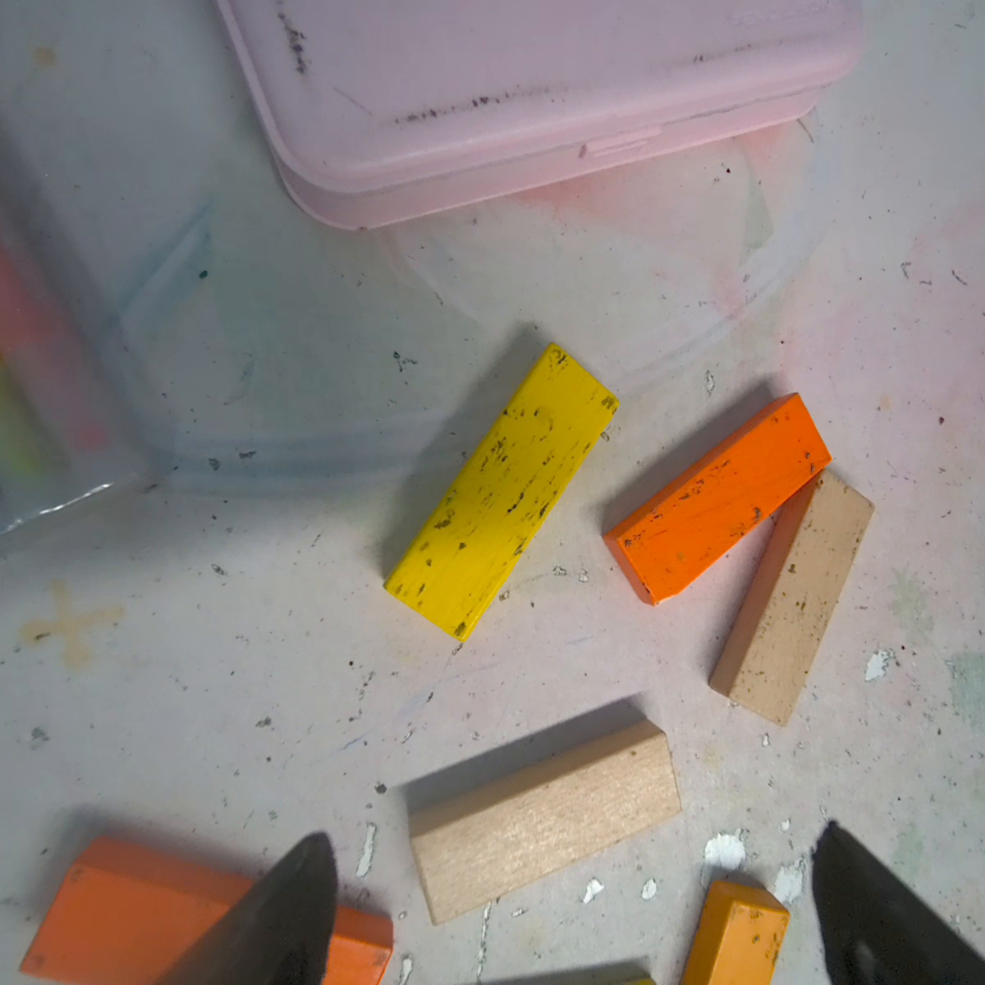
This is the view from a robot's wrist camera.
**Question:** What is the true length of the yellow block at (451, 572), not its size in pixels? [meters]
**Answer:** I make the yellow block at (451, 572) about 0.087 m.

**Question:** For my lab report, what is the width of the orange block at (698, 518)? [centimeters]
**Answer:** About 3.1 cm, judging by the image.

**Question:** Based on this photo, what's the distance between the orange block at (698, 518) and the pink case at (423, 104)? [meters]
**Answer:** 0.140 m

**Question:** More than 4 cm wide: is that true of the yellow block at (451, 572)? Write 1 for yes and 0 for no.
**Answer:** 0

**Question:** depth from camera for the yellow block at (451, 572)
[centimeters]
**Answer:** Around 16.8 cm.

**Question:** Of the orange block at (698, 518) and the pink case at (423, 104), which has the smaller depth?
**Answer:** Looks like the pink case.

